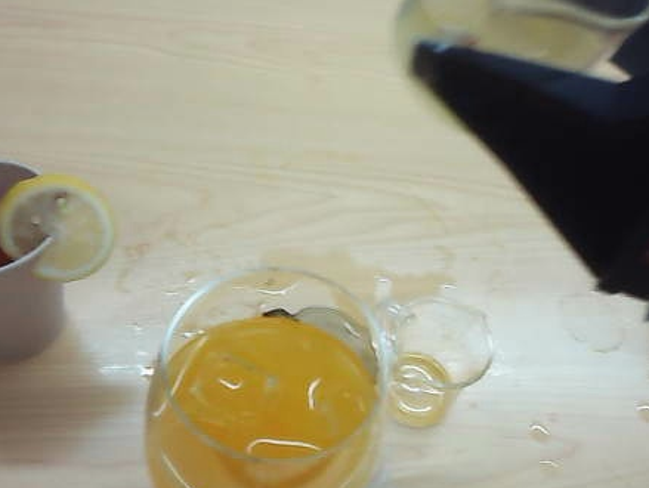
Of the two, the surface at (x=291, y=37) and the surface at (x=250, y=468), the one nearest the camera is the surface at (x=250, y=468).
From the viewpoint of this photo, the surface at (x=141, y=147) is 52 centimetres away.
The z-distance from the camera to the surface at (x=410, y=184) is 53 centimetres.
